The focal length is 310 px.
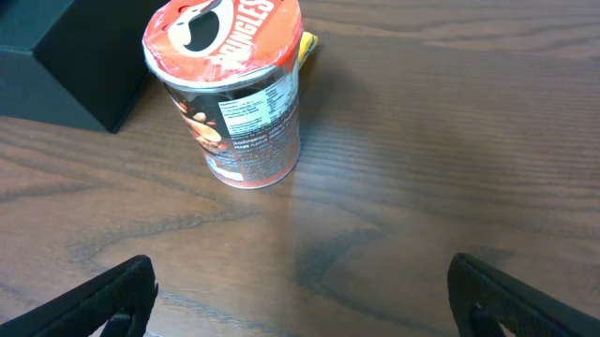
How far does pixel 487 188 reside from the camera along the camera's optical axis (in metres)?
0.20

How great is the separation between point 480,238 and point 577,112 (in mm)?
142

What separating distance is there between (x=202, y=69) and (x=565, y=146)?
0.836 feet

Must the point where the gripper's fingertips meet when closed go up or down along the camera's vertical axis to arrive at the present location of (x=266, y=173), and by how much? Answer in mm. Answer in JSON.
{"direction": "up", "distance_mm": 31}

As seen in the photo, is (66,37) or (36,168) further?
(36,168)

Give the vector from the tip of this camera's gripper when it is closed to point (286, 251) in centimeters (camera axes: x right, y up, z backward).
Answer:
(-0.6, -1.7, -9.2)

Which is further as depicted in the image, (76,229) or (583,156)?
(583,156)

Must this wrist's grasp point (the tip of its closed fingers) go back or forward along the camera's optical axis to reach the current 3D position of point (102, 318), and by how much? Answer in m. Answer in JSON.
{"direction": "back", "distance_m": 0.019}

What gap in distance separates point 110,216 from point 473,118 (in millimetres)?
270

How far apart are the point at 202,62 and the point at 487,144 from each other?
20.5cm

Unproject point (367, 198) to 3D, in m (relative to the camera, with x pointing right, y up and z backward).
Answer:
(0.047, -0.021, -0.202)

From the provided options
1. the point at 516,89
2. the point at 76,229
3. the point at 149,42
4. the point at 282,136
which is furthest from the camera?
the point at 516,89

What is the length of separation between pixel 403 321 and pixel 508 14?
301mm

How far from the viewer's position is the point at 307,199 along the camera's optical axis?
0.20m

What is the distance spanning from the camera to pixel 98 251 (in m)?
0.19

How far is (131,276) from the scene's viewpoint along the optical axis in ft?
0.28

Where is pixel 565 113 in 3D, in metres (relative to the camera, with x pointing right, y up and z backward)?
(0.208, 0.041, -0.233)

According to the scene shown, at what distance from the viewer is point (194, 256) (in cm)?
18.6

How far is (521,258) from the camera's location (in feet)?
0.60

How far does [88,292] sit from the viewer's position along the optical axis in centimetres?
7.3

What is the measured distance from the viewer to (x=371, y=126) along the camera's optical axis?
0.23 meters

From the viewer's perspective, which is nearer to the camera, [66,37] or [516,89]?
[66,37]

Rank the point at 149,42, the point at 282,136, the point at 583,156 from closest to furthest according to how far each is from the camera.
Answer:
the point at 149,42 → the point at 282,136 → the point at 583,156

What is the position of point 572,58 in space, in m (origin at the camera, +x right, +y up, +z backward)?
(0.239, 0.094, -0.262)

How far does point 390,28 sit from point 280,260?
0.23 metres

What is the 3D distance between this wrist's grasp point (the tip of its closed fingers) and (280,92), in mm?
83

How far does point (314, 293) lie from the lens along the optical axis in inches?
6.88
